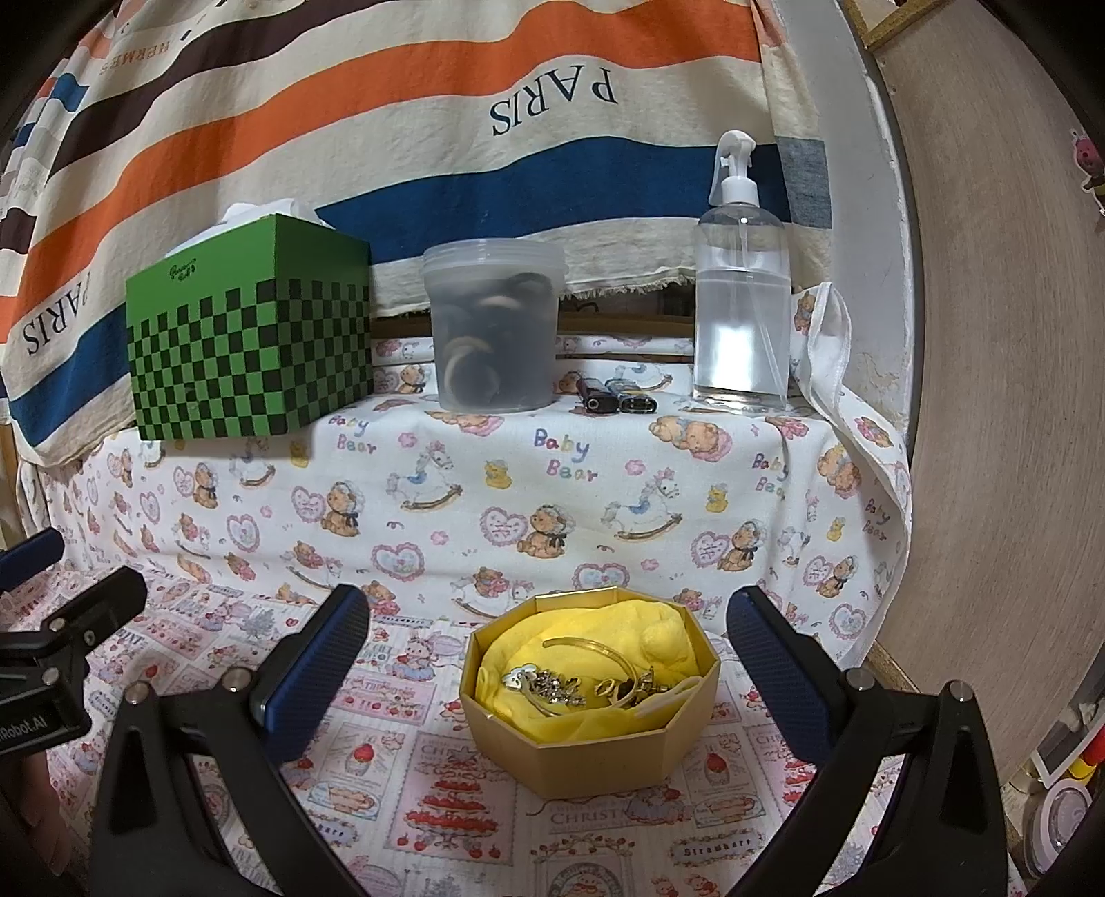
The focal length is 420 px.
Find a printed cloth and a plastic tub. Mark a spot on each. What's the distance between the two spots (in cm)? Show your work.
Printed cloth: pixel (573, 123), depth: about 22.5 cm
Plastic tub: pixel (492, 294), depth: about 22.9 cm
Difference in the image plane: about 15.1 cm
Depth difference = 22.9 - 22.5 = 0.4 cm
Distance = sqrt(difference in the image plane^2 + depth difference^2) = sqrt(15.1^2 + 0.4^2) = 15.1 cm
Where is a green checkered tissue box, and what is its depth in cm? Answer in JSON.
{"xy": [247, 331], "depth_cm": 19.1}
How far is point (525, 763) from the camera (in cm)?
14.2
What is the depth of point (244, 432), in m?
0.21
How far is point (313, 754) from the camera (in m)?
0.15
